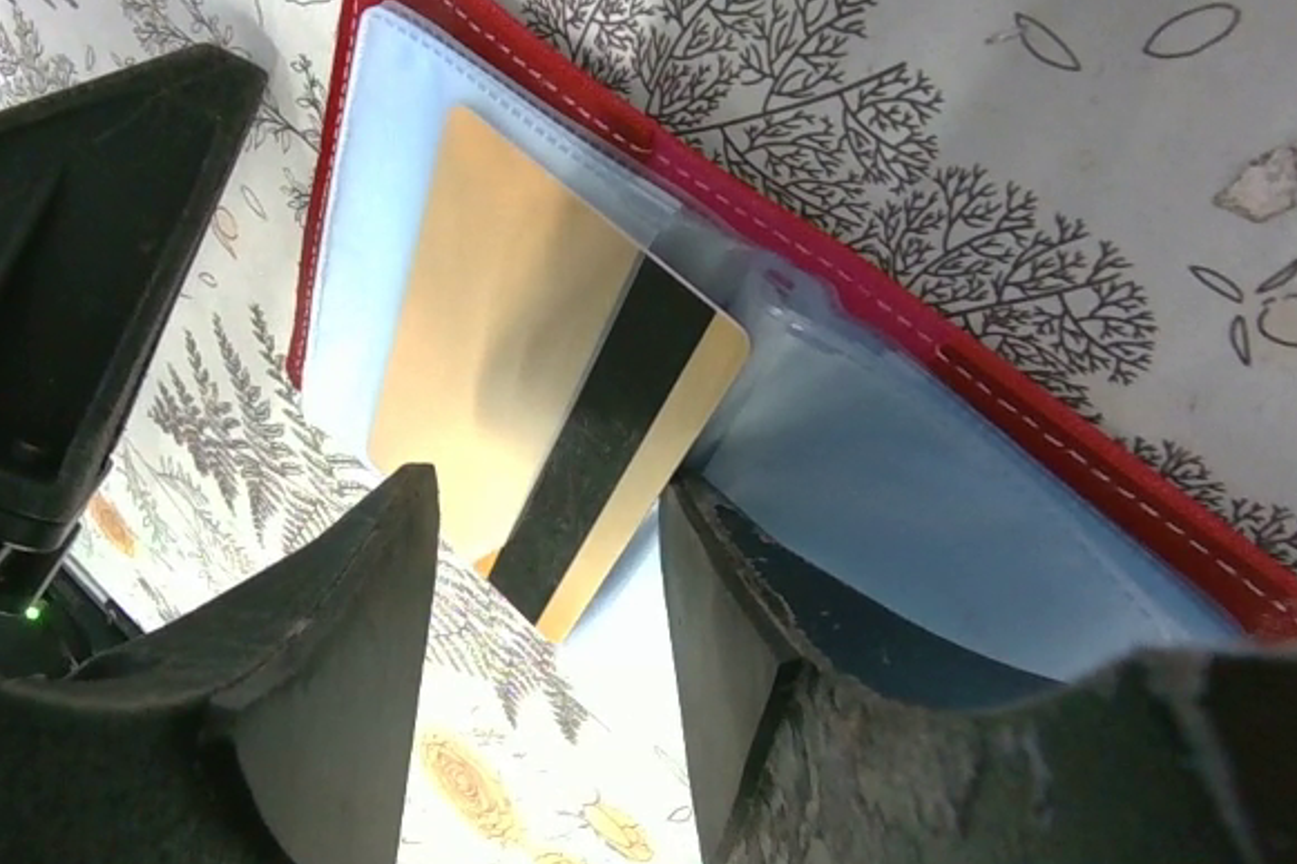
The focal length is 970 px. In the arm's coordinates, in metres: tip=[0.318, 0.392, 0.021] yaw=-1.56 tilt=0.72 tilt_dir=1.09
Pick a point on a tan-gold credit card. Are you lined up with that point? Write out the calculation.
Tan-gold credit card: at (568, 358)
Going straight down, the gripper lands at: (567, 471)
Error right in the picture ≈ 0.000 m
Error up in the picture ≈ 0.021 m
Picture right, in the arm's axes = (cos(yaw), sin(yaw)) = (cos(-1.56), sin(-1.56)) = (0.011, -1.000)
Picture up, in the arm's axes = (-sin(yaw), cos(yaw)) = (1.000, 0.011)
Move = error right * picture right + error up * picture up = 0.000 * (0.011, -1.000) + 0.021 * (1.000, 0.011) = (0.021, 0.000) m
Goal = tip + move = (0.318, 0.392) + (0.021, 0.000) = (0.339, 0.392) m
Distance to move = sqrt(0.021^2 + 0.000^2) = 0.021 m
Lined up (within 0.02 m)? 0.021 >= 0.02, so no
